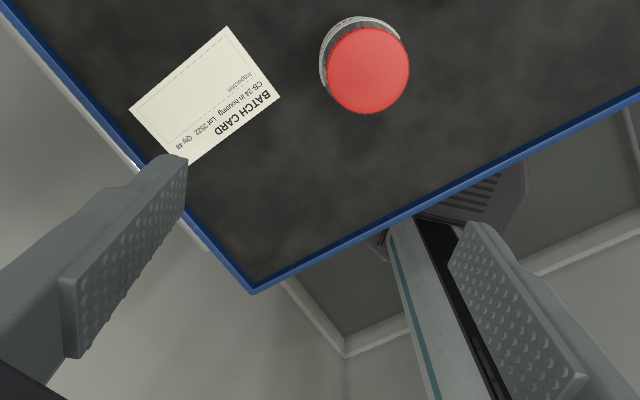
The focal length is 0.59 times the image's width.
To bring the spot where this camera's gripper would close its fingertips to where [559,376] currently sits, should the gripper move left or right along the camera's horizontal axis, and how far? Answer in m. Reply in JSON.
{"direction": "right", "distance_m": 0.052}

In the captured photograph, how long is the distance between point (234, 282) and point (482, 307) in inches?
40.72

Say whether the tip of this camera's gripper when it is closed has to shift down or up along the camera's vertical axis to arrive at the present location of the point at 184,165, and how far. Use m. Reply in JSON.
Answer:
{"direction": "up", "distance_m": 0.018}

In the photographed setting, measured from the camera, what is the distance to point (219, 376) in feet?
2.804

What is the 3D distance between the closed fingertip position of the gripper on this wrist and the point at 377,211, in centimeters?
28.2

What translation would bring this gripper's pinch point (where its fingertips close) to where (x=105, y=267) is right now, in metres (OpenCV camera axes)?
(-0.050, 0.009, -0.060)

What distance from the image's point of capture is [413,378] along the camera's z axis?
128.7cm

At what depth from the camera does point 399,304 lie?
1.518m

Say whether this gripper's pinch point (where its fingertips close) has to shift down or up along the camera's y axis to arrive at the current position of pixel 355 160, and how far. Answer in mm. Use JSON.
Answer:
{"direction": "up", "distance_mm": 46}

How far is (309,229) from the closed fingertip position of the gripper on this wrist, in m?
0.288

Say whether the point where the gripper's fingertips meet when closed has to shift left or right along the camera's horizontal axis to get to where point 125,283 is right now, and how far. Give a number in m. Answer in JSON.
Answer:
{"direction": "left", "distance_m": 0.052}

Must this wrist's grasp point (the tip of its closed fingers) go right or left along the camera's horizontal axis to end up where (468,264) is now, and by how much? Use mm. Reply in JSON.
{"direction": "right", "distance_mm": 51}

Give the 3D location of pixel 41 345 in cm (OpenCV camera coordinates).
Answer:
(-5.3, 2.7, 7.3)

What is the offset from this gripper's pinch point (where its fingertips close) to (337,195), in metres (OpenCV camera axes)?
(0.016, -0.011, 0.267)

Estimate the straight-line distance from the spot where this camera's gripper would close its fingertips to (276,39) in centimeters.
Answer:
25.3

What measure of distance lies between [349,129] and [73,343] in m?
0.327

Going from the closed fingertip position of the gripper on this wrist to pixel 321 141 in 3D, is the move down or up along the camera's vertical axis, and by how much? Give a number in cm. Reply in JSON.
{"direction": "up", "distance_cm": 6.5}

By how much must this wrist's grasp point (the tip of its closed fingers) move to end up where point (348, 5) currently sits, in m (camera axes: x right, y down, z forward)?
(0.022, -0.174, 0.187)

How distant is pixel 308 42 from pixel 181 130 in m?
0.150

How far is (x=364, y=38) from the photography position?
0.823 feet
